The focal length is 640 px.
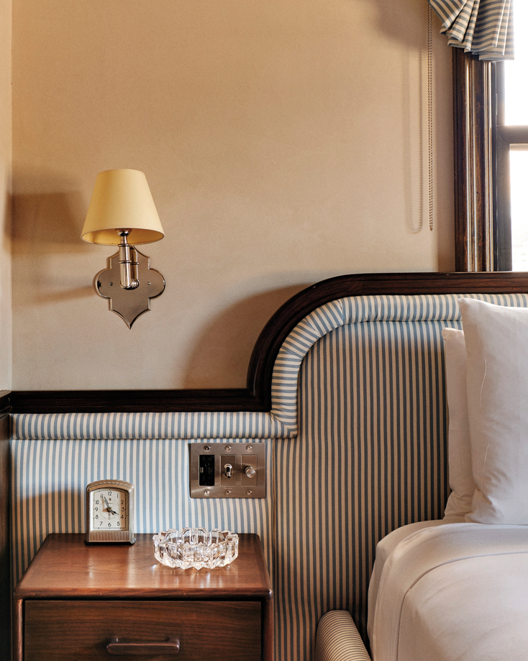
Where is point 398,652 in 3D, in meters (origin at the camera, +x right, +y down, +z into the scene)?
(0.27, 0.64, 1.28)

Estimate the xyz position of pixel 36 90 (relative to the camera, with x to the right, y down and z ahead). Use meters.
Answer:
(-0.63, -0.66, 1.75)

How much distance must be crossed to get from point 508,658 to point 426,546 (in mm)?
460

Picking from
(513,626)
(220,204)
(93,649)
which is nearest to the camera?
(513,626)

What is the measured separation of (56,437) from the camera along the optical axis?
1.67 metres

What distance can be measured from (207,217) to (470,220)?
2.40 ft

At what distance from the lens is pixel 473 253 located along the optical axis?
1840mm

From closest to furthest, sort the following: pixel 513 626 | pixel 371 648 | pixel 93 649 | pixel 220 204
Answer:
pixel 513 626
pixel 93 649
pixel 371 648
pixel 220 204

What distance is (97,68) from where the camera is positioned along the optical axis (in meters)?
1.76

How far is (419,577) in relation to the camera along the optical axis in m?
1.30

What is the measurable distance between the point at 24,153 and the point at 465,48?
4.10ft

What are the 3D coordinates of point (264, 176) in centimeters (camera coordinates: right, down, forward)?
(0, -42, 180)

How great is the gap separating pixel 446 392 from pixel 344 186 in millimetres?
628

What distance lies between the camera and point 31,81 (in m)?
1.75

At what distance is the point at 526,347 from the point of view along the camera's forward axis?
145 cm

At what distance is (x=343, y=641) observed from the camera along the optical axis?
1.51 metres

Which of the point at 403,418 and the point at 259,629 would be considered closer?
the point at 259,629

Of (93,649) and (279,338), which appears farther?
(279,338)

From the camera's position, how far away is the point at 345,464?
1.71 meters

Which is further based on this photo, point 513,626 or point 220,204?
point 220,204

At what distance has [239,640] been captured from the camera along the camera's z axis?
130cm

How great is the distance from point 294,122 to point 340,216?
29 cm

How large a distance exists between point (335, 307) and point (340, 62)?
70cm
